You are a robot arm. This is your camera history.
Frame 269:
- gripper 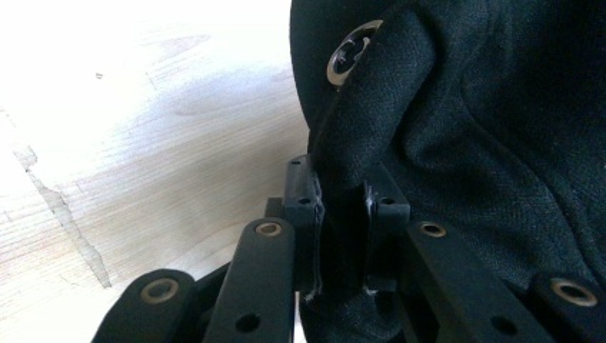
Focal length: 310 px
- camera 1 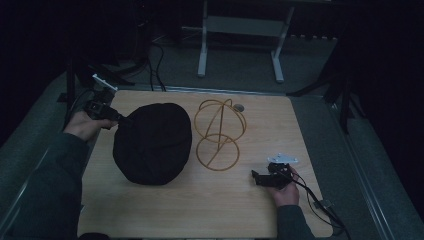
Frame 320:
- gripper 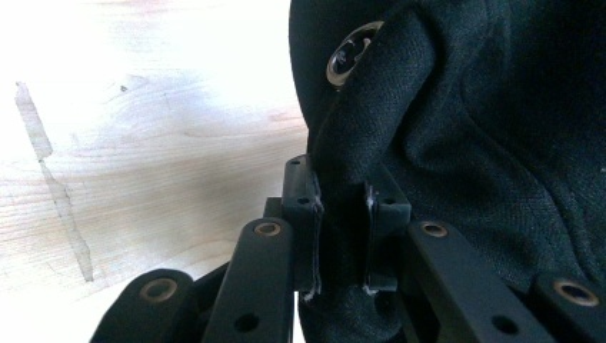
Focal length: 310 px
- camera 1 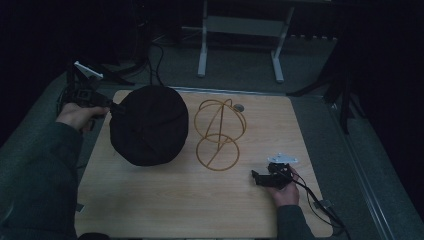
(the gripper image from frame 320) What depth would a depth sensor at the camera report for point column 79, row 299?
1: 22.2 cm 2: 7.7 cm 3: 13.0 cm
1
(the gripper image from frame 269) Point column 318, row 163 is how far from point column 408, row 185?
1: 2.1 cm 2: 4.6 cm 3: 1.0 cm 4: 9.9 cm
2
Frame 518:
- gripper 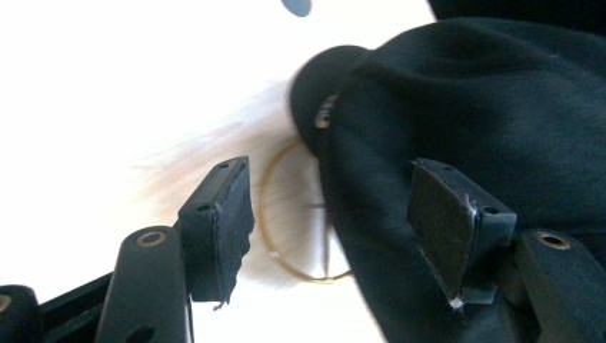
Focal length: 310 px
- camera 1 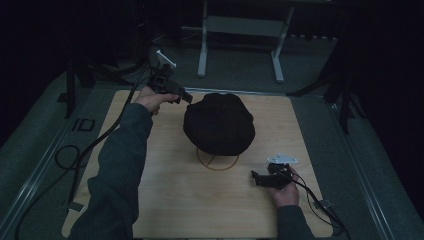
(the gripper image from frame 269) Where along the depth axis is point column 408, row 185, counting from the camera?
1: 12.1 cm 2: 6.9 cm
1
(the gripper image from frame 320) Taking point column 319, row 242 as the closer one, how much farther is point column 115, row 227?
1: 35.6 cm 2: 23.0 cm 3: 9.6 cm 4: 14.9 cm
4
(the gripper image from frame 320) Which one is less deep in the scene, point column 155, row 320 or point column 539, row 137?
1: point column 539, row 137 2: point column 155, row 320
2
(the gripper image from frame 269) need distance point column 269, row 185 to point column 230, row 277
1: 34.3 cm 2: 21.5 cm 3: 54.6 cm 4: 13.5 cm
2
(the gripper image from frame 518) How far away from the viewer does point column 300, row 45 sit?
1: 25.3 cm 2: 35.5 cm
2
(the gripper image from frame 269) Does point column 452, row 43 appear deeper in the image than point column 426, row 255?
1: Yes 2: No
1
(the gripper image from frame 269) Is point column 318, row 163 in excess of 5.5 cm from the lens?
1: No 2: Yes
2
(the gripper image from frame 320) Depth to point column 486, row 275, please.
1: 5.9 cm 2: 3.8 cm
1
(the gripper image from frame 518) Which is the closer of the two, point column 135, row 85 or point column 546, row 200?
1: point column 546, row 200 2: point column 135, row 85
1
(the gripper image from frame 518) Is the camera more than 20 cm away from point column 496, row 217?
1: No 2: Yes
1
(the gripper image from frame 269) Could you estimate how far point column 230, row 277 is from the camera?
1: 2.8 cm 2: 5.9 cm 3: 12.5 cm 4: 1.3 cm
2
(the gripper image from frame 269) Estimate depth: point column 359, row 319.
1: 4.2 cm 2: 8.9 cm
2
